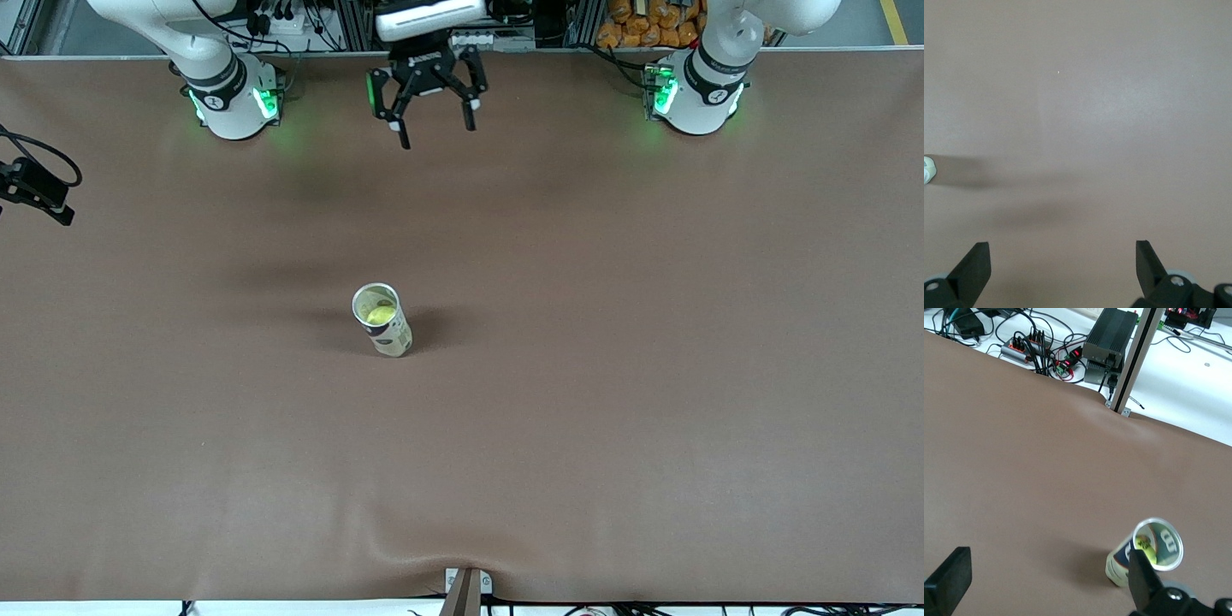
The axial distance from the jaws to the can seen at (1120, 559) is 285 mm.
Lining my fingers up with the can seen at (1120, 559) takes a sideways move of 102 mm to the right.
